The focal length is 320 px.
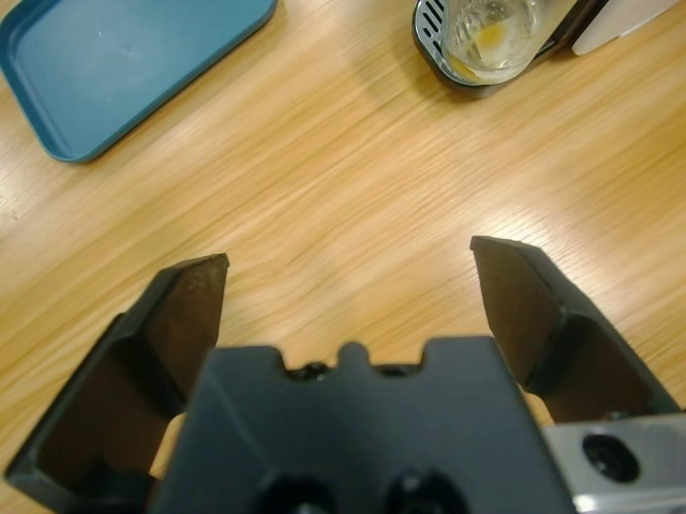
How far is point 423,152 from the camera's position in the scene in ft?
0.80

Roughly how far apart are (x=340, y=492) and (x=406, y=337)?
0.695 ft

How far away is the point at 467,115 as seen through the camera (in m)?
0.24

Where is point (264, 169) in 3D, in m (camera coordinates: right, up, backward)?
(-0.069, 0.086, -0.254)

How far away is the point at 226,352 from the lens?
0.06 m

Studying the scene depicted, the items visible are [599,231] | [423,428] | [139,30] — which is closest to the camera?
[423,428]

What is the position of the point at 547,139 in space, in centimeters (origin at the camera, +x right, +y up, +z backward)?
(14.6, 10.3, -23.6)

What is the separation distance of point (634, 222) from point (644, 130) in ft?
0.23

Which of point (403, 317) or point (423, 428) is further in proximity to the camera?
point (403, 317)

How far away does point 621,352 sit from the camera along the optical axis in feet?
0.21

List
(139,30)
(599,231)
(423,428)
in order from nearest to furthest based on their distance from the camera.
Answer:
(423,428) < (599,231) < (139,30)

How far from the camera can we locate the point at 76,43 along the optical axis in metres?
0.27

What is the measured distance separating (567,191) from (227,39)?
28.4cm

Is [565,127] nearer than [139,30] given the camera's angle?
Yes

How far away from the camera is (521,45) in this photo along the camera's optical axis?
0.18m

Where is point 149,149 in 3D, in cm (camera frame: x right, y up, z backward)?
(-16.6, 10.6, -26.2)

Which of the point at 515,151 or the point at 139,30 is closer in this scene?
the point at 515,151

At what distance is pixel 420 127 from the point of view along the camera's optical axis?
0.24 m

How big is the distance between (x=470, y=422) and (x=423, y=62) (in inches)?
10.80

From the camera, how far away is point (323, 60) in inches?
9.85

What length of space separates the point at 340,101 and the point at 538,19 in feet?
0.45

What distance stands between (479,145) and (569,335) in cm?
20.7

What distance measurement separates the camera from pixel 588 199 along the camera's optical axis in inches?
9.17
